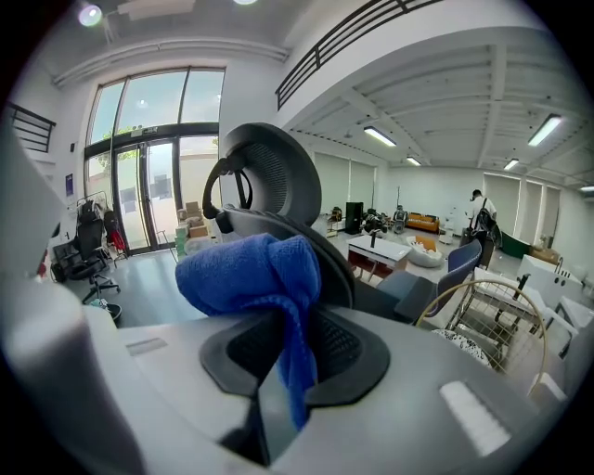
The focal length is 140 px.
What's the depth of pixel (393, 169) in this frame?
Answer:
about 4.66 m
Of pixel (355, 123) and the blue microfibre cloth at (250, 270), which lies nearer to the camera?
Answer:
the blue microfibre cloth at (250, 270)
Compute the depth of pixel (313, 142) in camera coordinates.
Answer:
about 3.32 m
Find out if pixel (403, 168) is farther than 1.8 m from the camera
(Y/N)
Answer:
Y
